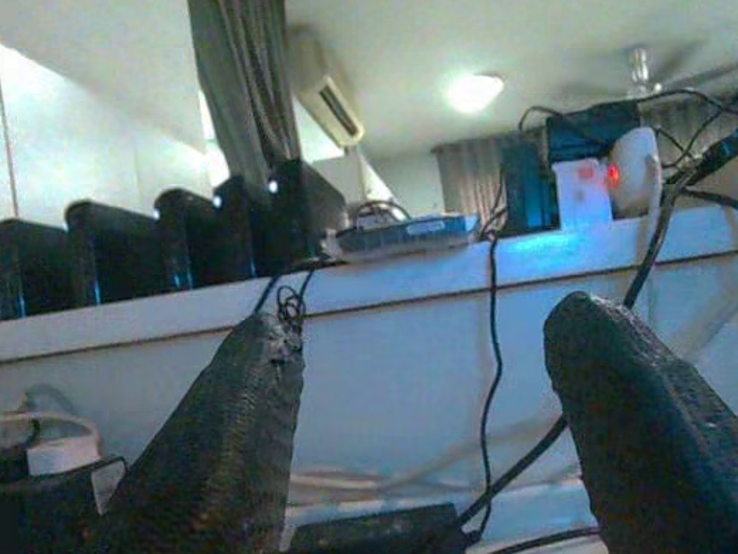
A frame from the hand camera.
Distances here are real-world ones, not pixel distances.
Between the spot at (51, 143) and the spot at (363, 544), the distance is 66.2 centimeters.
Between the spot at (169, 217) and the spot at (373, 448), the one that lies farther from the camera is the spot at (169, 217).
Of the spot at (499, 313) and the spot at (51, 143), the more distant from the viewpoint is the spot at (51, 143).
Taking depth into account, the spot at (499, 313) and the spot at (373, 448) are 15.0 centimeters apart.
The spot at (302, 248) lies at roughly 53.4 centimeters from the camera.
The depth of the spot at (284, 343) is 9.1 centimeters.
